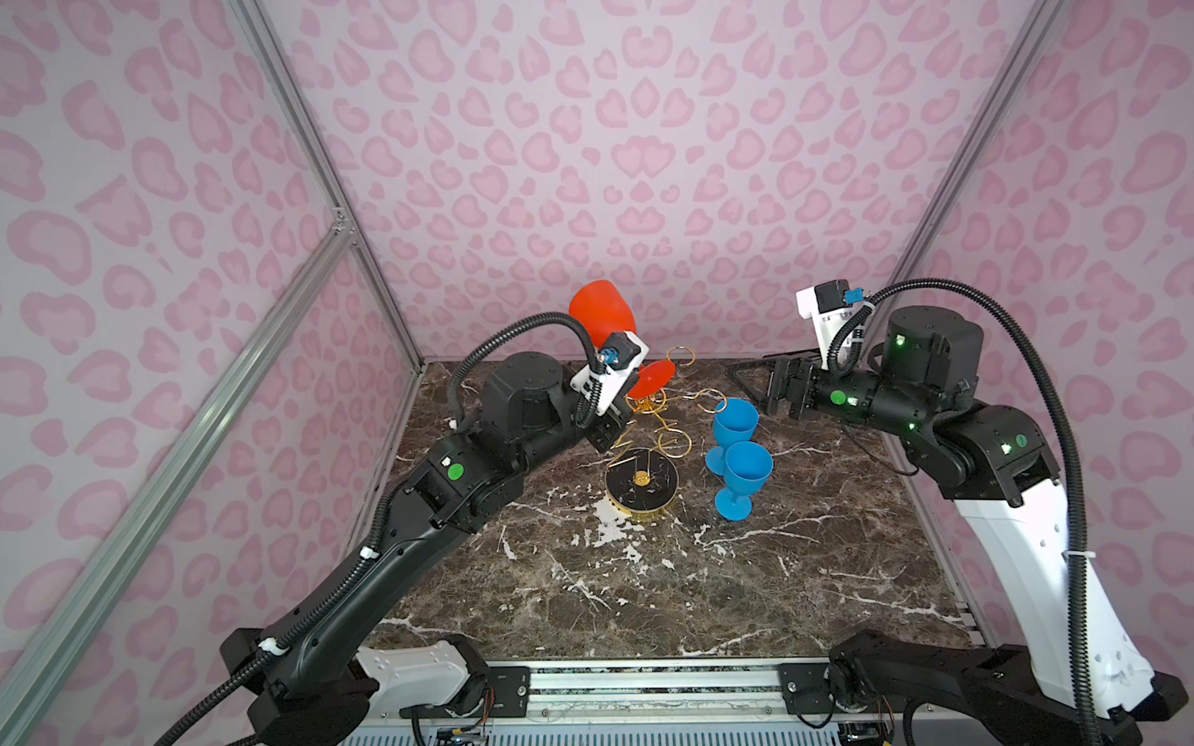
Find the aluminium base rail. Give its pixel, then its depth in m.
(596, 695), 0.757 m
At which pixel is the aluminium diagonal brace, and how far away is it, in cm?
(158, 485), 55.2 cm
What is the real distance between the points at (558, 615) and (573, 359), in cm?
63.6
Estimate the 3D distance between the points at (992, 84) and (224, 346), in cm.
129.6
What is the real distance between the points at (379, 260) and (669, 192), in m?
0.651
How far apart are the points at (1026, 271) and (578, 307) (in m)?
0.751
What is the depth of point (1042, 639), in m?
0.388
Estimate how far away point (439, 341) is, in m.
1.227
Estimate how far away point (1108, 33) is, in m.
0.641
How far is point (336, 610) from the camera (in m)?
0.386
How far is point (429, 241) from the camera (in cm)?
100.6
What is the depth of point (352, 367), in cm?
100.0
